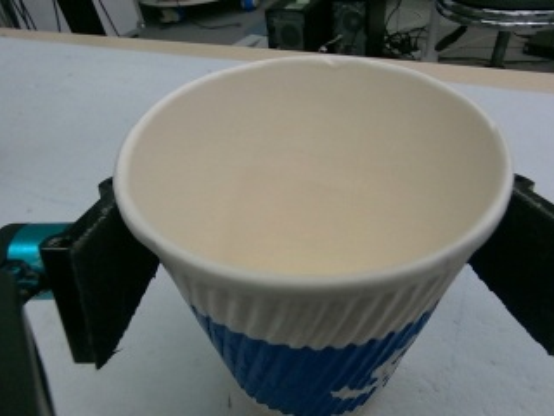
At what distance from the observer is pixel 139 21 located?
2.26 m

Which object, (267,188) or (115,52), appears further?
(115,52)

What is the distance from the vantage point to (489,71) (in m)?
0.28

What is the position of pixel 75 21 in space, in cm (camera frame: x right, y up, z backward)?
(-64.2, 59.2, -119.2)

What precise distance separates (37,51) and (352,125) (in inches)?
19.08

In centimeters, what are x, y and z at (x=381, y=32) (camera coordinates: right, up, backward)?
(45.5, 76.6, -162.5)

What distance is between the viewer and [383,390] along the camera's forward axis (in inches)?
4.96

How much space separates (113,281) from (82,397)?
88 millimetres

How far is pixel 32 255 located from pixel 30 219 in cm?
16.7

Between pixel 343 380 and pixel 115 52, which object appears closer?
pixel 343 380

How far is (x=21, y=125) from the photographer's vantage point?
0.30 meters

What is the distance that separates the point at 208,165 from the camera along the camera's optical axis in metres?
0.09

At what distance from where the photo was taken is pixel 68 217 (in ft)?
0.69

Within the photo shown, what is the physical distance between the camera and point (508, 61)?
163.9cm

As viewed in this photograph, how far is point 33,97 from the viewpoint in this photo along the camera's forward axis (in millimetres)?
339

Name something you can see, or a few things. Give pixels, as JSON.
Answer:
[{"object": "cup", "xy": [312, 260]}]

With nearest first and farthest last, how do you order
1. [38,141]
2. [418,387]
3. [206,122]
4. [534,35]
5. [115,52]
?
[206,122] → [418,387] → [38,141] → [115,52] → [534,35]
